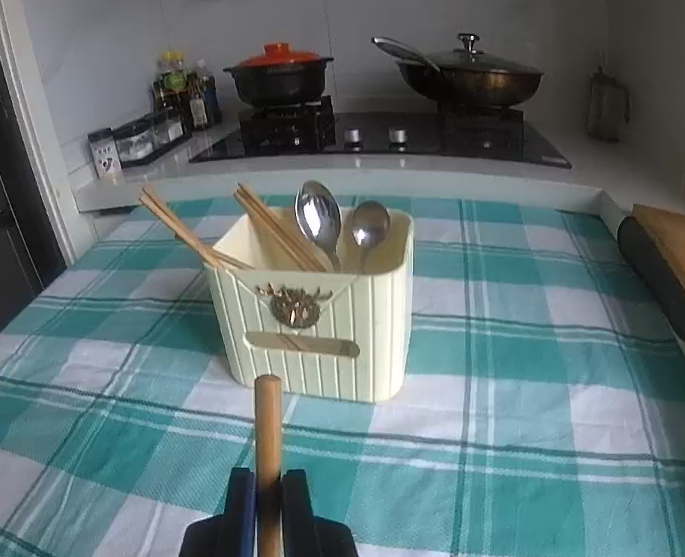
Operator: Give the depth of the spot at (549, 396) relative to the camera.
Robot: ~38.0 centimetres
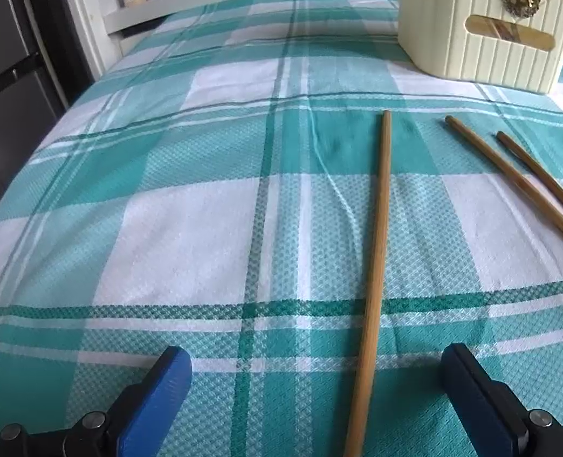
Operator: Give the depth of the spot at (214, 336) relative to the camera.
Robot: ~12.3 centimetres
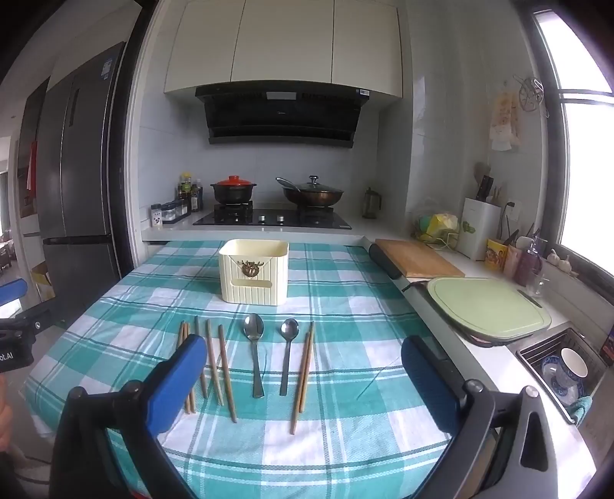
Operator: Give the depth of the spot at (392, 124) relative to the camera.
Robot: ~111.3 centimetres
